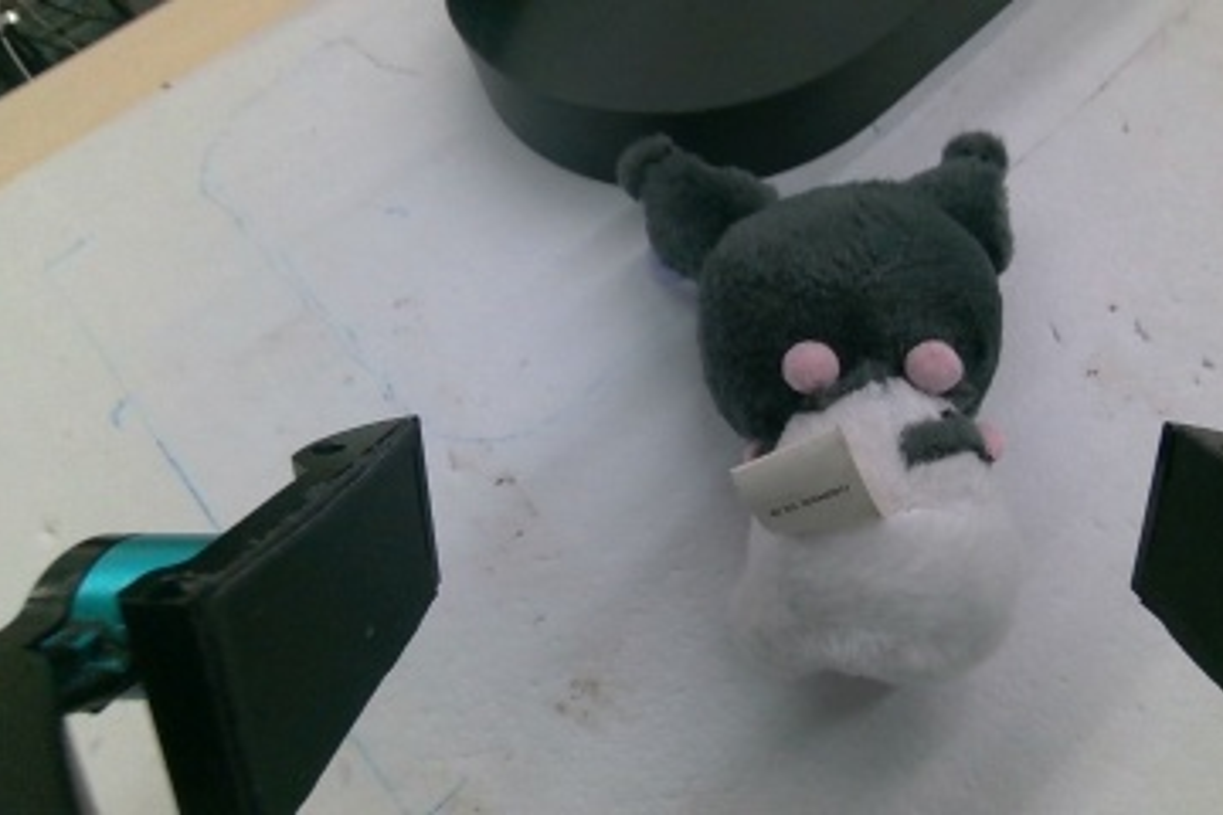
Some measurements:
If the plush toy @ (x=844, y=273) were pushed sideways toward the image's middle, would it go left or right? Format: JSON

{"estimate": "left"}

Between the paper tag @ (x=803, y=487) and the image centre, which has the larger pixel x-coordinate, the object or the centre? Format: JSON

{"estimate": "the object"}

